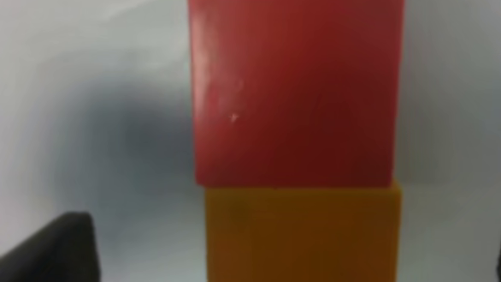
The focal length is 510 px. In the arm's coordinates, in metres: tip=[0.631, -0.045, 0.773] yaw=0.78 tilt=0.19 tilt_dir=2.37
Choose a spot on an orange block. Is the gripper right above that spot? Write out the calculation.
Orange block: pixel (301, 245)
Going straight down, the gripper lands at: (291, 239)
Error right in the image: about 0.001 m
Error up in the image: about 0.008 m
Image right, in the arm's axes = (cos(yaw), sin(yaw)) = (cos(0.78), sin(0.78)) = (0.711, 0.703)
Image up, in the arm's axes = (-sin(yaw), cos(yaw)) = (-0.703, 0.711)
Move = error right * image right + error up * image up = 0.001 * (0.711, 0.703) + 0.008 * (-0.703, 0.711) = (-0.005, 0.006) m
New position = tip + move = (0.631, -0.045) + (-0.005, 0.006) = (0.626, -0.039) m
Distance to move = sqrt((-0.005)^2 + 0.006^2) = 0.008 m
Lined up (within 0.02 m)? 0.008 < 0.02, so yes
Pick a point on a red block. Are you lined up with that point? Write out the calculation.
Red block: pixel (295, 81)
Going straight down, the gripper lands at: (291, 239)
Error right in the image: about 0.000 m
Error up in the image: about 0.041 m
Image right, in the arm's axes = (cos(yaw), sin(yaw)) = (cos(0.78), sin(0.78)) = (0.711, 0.703)
Image up, in the arm's axes = (-sin(yaw), cos(yaw)) = (-0.703, 0.711)
Move = error right * image right + error up * image up = 0.000 * (0.711, 0.703) + 0.041 * (-0.703, 0.711) = (-0.029, 0.029) m
New position = tip + move = (0.631, -0.045) + (-0.029, 0.029) = (0.602, -0.016) m
Distance to move = sqrt((-0.029)^2 + 0.029^2) = 0.041 m
Lined up (within 0.02 m)? 0.041 >= 0.02, so no
